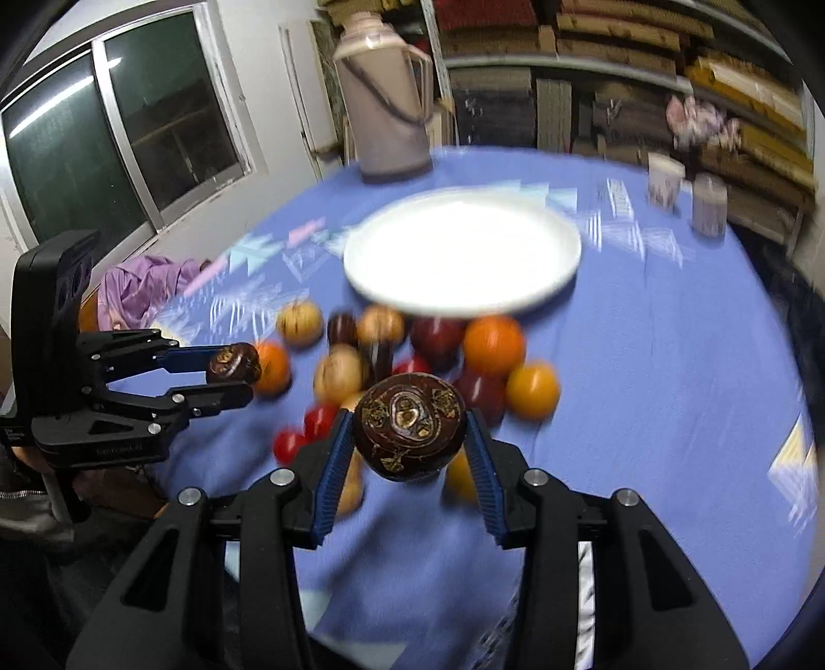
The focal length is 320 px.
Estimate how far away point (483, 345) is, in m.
0.213
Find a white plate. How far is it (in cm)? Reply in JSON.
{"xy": [451, 252], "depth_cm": 35.1}
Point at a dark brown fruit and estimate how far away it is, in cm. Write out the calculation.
Pixel: (411, 422)
Edge pixels: (354, 427), (465, 427)
Apparent span = 465 − 354 = 111 px
Physical span ≈ 4.0 cm
Distance from the camera = focal length × physical span ÷ apparent span = 320 × 4.0 ÷ 111 = 11.5 cm
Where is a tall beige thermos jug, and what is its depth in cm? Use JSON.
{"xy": [388, 112], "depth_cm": 48.0}
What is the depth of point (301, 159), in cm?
142.8
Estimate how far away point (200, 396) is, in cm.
14.5
